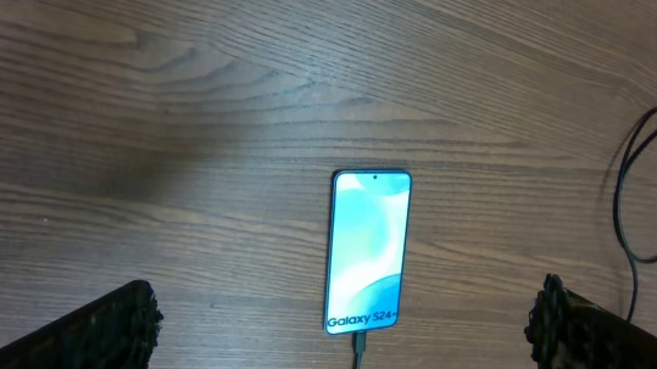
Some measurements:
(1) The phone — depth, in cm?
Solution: The depth is 35.6 centimeters.
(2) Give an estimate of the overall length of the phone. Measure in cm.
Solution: around 15.7 centimeters
